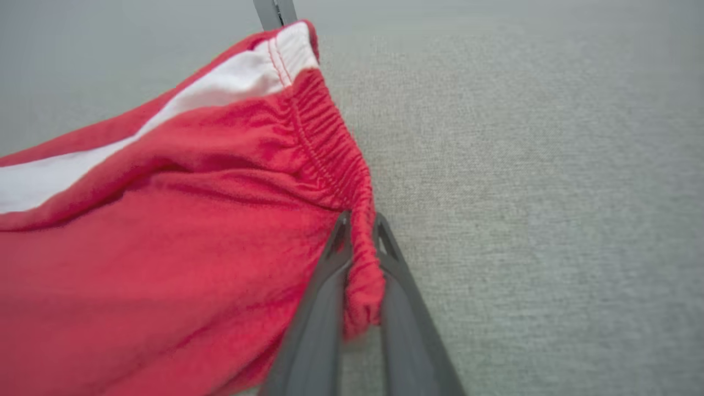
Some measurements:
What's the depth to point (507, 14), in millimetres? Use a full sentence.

Along the camera's viewing axis, point (507, 14) is 255 mm out.

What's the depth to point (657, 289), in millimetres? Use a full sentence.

Along the camera's viewing axis, point (657, 289) is 92 mm out.

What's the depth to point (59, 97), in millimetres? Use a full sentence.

Along the camera's viewing axis, point (59, 97) is 288 mm out.

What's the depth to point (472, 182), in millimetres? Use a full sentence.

Along the camera's viewing axis, point (472, 182) is 130 mm out.

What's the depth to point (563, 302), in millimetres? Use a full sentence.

Along the camera's viewing axis, point (563, 302) is 95 mm out.

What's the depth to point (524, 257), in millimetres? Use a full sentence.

Along the camera's viewing axis, point (524, 257) is 106 mm out.

